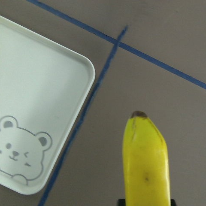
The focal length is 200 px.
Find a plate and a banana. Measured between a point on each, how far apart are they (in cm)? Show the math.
Plate: pixel (33, 99), depth ≈ 36.7 cm
Banana: pixel (147, 163), depth ≈ 12.8 cm
Gap across the image ≈ 19.7 cm
Depth gap = 36.7 - 12.8 = 23.9 cm
Total distance = sqrt(gap across the image^2 + depth gap^2) = sqrt(19.7^2 + 23.9^2) = 31.0 cm
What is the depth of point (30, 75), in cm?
36.9
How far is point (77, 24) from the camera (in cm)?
38.1
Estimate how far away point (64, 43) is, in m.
0.378
